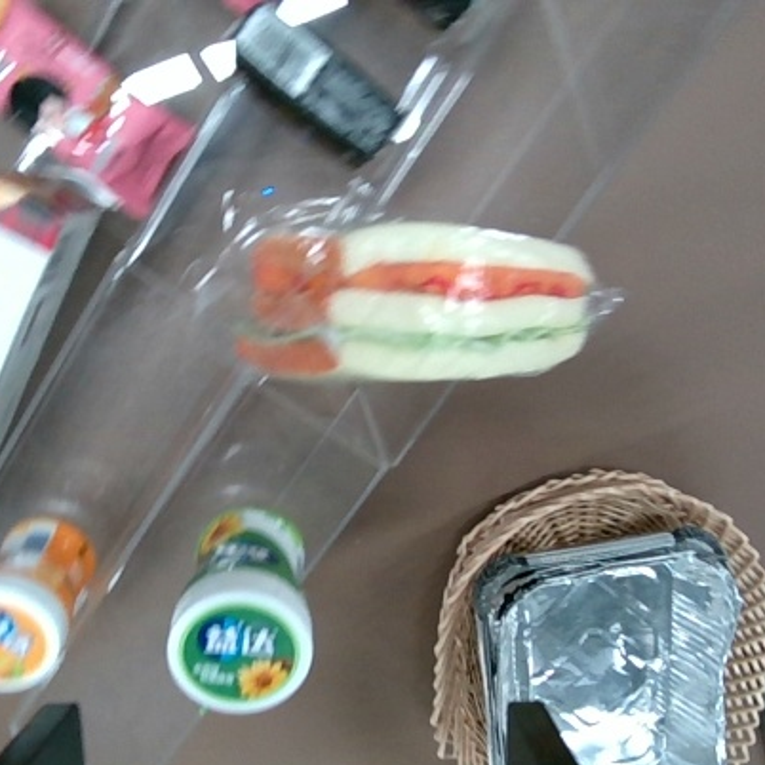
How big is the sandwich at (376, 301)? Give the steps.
Real size ≈ 13.7 cm
Endpoints: (254, 301), (587, 301)
Apparent size = 587 - 254 = 333 px
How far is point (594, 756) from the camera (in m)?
0.526
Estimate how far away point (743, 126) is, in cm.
44.1
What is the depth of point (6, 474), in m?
0.469
